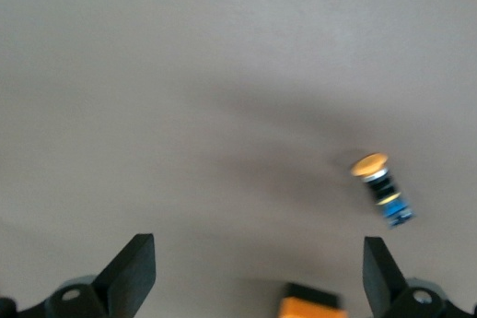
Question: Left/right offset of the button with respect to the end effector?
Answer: 0.121 m to the right

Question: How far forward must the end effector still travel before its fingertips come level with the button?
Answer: About 0.228 m

